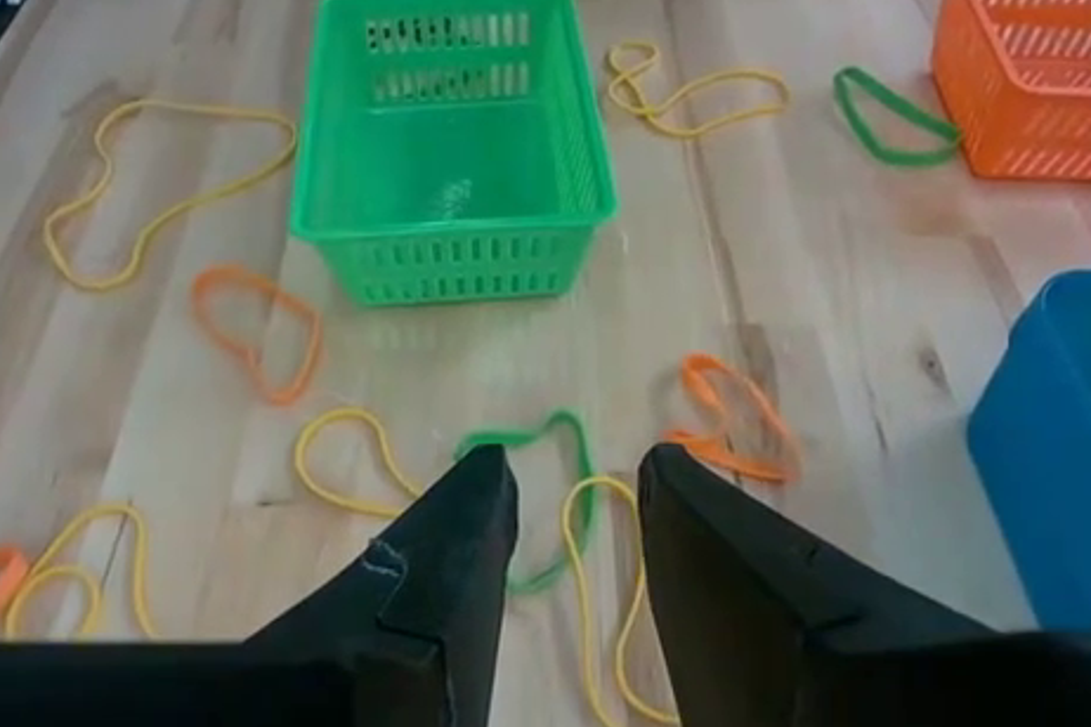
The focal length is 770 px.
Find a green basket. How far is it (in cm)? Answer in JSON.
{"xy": [456, 194], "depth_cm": 34.7}
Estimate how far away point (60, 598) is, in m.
0.244
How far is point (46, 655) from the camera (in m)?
0.035
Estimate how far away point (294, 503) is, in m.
0.263
